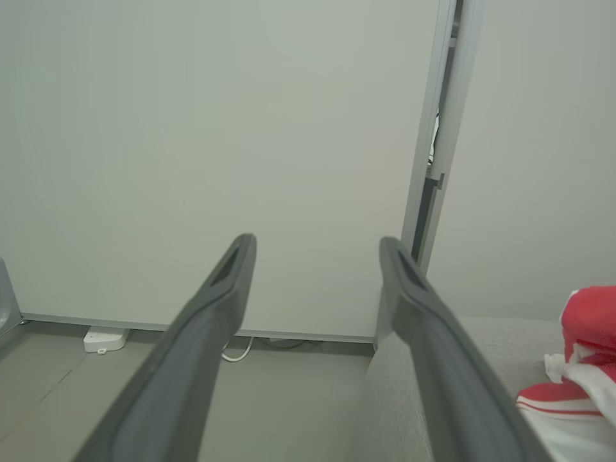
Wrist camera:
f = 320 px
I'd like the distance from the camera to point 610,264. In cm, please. 68.7 centimeters
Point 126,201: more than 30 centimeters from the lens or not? Yes
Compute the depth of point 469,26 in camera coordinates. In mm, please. 538 millimeters
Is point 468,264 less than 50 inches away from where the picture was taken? Yes
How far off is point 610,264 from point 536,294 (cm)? 18.2 centimeters
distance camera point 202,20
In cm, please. 56.3 centimeters
